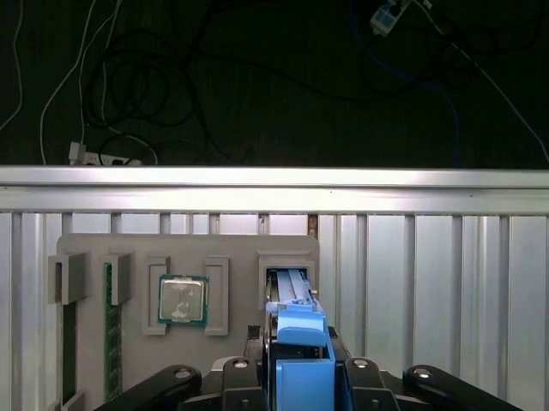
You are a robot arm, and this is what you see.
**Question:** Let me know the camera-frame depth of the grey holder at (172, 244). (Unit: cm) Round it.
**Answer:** 26 cm

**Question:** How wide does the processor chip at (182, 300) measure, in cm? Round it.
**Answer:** 4 cm

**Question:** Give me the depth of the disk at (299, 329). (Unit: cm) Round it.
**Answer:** 13 cm

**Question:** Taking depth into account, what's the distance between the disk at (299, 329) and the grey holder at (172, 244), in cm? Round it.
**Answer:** 16 cm

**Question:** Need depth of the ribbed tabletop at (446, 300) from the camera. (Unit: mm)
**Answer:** 278 mm

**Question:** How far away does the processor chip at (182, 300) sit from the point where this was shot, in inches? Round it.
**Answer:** 10 in

